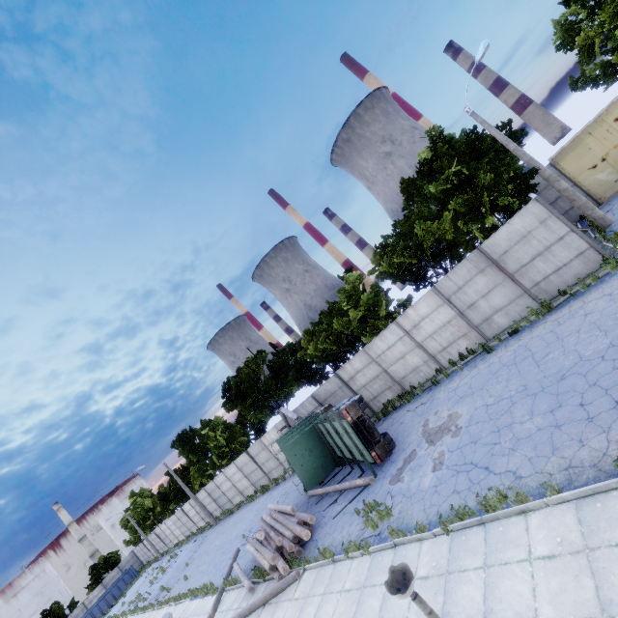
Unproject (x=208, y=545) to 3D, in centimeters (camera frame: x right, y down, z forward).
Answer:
(-948, 2218, 2903)

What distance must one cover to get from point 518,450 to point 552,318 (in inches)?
259

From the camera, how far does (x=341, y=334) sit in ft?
71.3

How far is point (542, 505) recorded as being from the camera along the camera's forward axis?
6.37m

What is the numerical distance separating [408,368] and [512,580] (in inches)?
480

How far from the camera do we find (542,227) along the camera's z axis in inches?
497

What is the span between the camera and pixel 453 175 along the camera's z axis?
15711 millimetres

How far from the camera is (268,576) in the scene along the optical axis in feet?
44.1

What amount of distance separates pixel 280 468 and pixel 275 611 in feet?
53.3

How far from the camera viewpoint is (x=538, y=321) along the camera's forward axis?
42.1 ft

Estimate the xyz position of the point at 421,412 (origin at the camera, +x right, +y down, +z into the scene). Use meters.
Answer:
(5.38, 4.97, 14.78)

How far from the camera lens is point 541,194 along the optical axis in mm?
18906

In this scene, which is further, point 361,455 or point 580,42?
point 580,42

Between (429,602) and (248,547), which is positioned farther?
(248,547)

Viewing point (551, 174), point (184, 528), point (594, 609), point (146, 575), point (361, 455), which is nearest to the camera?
point (594, 609)

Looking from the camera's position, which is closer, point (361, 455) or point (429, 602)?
point (429, 602)

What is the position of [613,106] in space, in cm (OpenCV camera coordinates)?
(1607, -1067, 1630)

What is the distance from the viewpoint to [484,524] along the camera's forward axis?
7.18 metres

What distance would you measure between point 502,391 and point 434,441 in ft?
10.2

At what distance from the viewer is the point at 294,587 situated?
11383 mm

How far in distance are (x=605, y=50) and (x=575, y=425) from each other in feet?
114

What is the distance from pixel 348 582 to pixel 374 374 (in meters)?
10.9

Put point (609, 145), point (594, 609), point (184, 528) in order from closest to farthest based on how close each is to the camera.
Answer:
point (594, 609) → point (609, 145) → point (184, 528)
